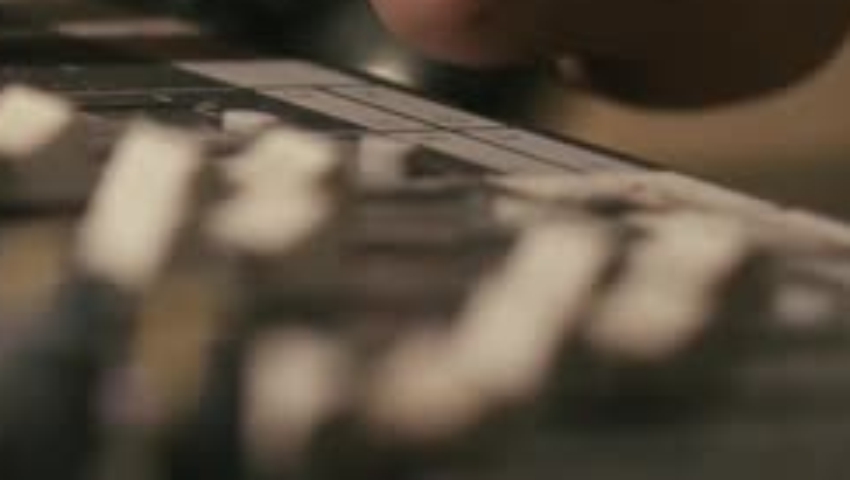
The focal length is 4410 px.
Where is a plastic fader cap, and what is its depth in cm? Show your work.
Position in the image: (141, 204)
Edge pixels: (110, 278), (176, 131)
Size in the image = sqrt((176 - 110)**2 + (278 - 131)**2) = 161 px
True size ~ 1.9 cm
Depth = focal length * true size / size in the image = 4410 * 1.9 / 161 = 52.0 cm
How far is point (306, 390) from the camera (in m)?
0.459
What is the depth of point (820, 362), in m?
0.504
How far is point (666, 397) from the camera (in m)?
0.487
